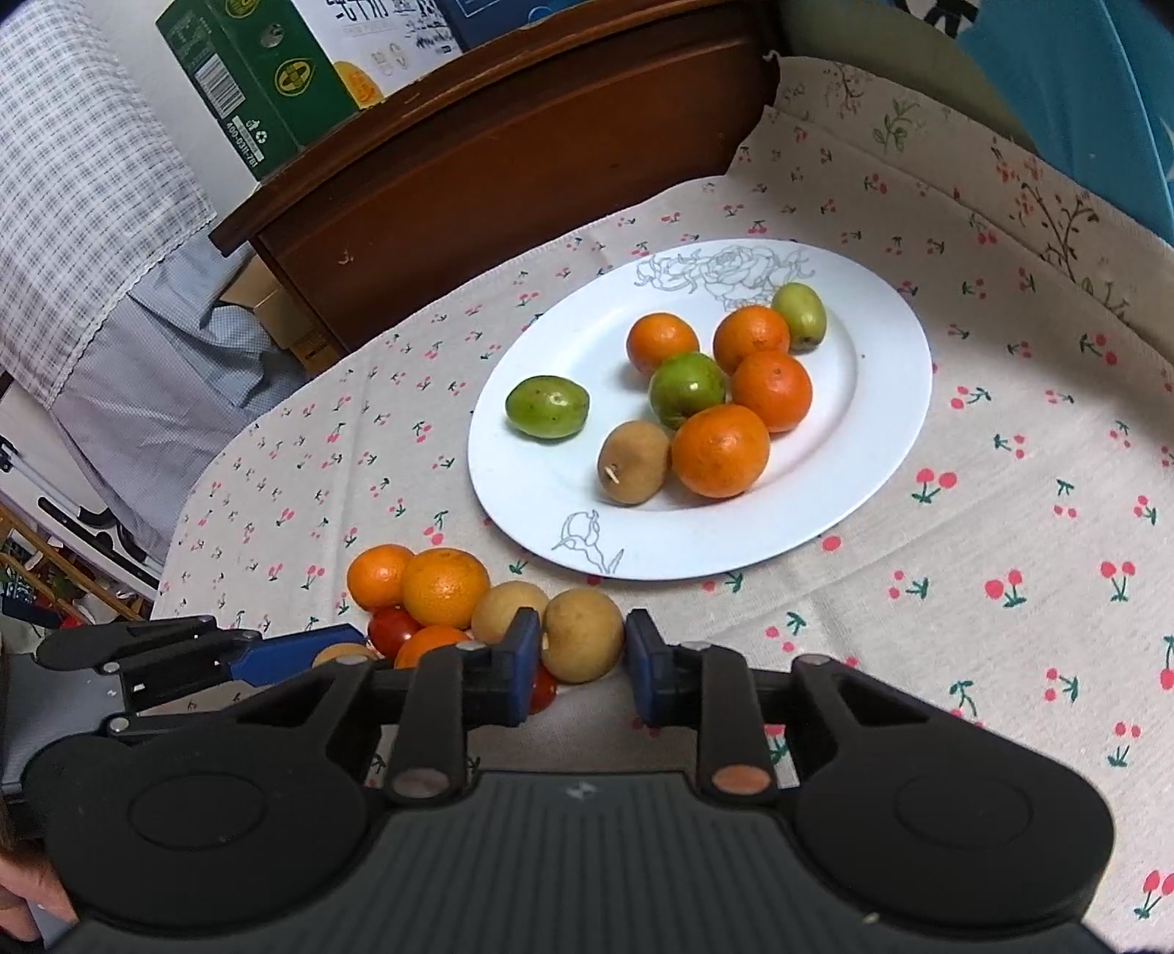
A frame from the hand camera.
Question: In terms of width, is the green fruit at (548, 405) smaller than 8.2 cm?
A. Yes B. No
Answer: A

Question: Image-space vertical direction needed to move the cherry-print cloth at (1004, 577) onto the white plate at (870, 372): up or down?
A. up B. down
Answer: A

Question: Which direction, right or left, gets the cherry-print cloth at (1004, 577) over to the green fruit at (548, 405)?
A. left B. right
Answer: A

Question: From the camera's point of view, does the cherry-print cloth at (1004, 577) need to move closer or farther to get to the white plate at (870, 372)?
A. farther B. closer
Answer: A

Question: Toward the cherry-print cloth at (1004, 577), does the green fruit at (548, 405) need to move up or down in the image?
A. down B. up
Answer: A

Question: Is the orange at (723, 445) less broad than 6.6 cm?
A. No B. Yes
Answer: B

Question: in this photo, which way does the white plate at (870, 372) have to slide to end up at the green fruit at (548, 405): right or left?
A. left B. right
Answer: A

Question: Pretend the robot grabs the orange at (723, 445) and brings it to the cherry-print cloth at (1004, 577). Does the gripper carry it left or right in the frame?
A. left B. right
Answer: B

